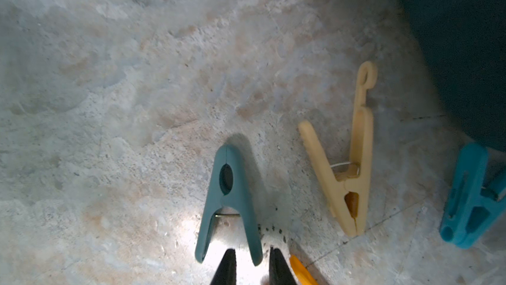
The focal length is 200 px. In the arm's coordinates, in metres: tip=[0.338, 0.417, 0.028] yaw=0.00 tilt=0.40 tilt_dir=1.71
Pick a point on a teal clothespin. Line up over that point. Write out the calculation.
Teal clothespin: pixel (229, 198)
Spot straight below the gripper: (248, 247)
Gap right in the image ≈ -0.010 m
Gap up in the image ≈ 0.025 m
Image right, in the arm's axes = (cos(yaw), sin(yaw)) = (cos(0.00), sin(0.00)) = (1.000, 0.000)
Image up, in the arm's axes = (-sin(yaw), cos(yaw)) = (0.000, 1.000)
Move = gap right × image right + gap up × image up = -0.010 × (1.000, 0.000) + 0.025 × (0.000, 1.000) = (-0.010, 0.025) m
New position = tip + move = (0.338, 0.417) + (-0.010, 0.025) = (0.328, 0.442) m
Distance to move = √((-0.010)² + 0.025²) = 0.027 m
Lined up to begin with (within 0.02 m)? 0.027 ≥ 0.02, so no
